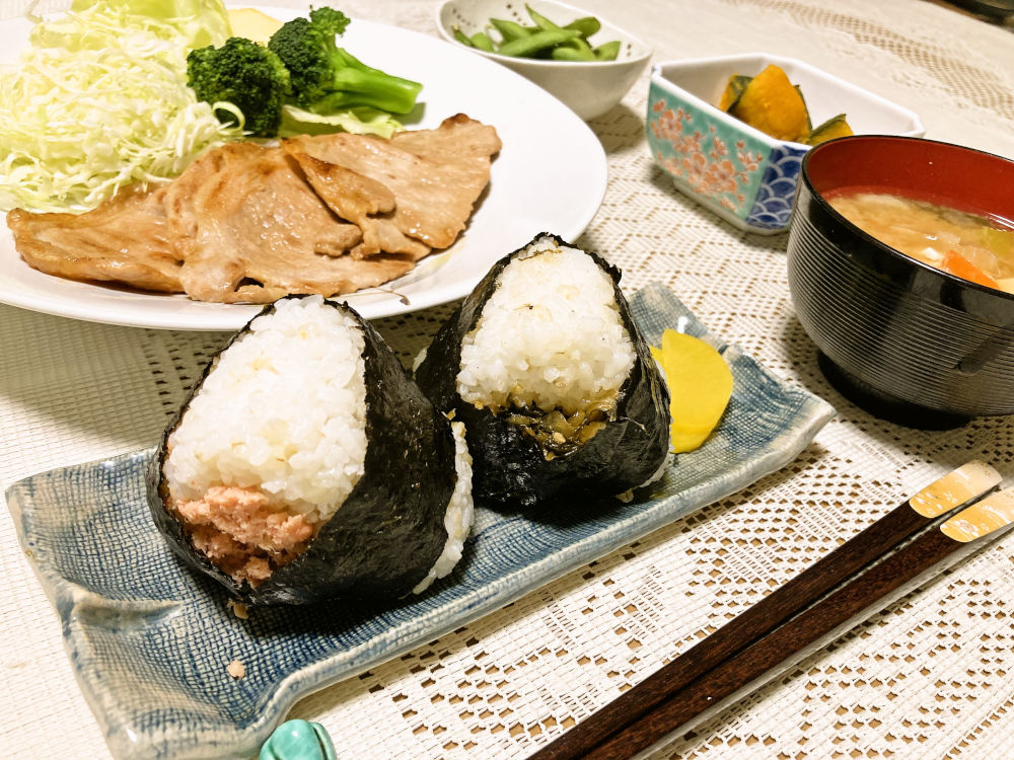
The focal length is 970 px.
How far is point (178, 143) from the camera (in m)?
0.348
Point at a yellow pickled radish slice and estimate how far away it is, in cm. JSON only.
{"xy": [693, 387], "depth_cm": 29.2}
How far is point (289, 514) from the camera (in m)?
0.224
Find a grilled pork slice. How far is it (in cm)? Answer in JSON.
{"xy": [275, 216], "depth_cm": 32.3}
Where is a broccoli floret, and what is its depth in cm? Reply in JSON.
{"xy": [335, 68], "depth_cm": 39.6}
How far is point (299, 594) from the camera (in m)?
0.226
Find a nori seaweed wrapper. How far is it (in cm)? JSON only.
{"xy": [372, 509], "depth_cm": 22.6}
